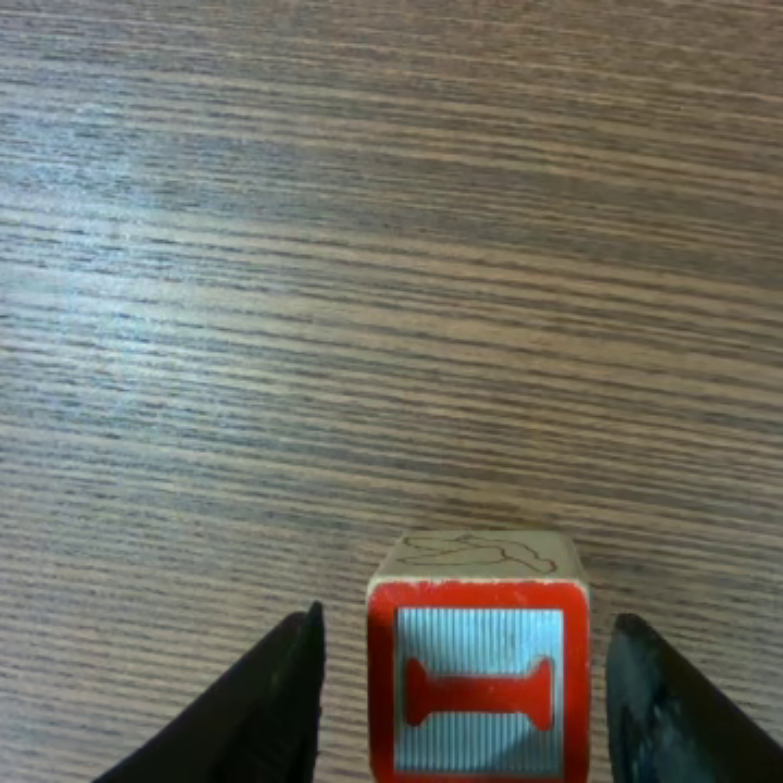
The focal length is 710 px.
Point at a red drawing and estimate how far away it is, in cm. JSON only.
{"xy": [436, 694], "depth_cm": 8.5}
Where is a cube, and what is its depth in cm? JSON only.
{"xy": [479, 594], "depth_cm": 8.5}
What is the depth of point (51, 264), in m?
0.128
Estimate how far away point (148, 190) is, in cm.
12.6
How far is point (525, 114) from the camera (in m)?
0.121
